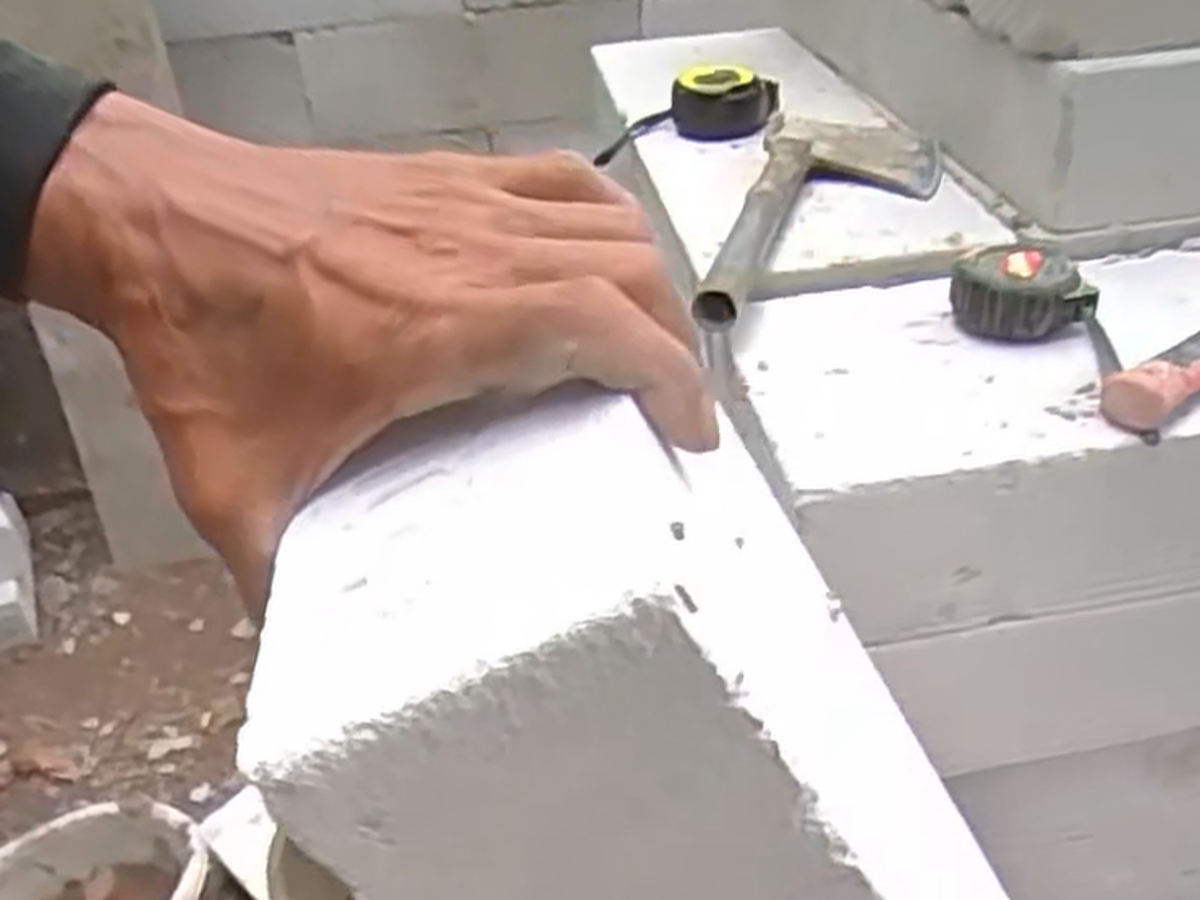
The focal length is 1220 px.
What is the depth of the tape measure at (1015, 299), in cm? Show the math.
Opposite edges: (949, 293), (1099, 293)
Physical span ≈ 7.8 cm
Apparent span = 1099 − 949 = 150 px
Depth = focal length × physical span / apparent span = 1220 × 7.8 / 150 = 63.4 cm
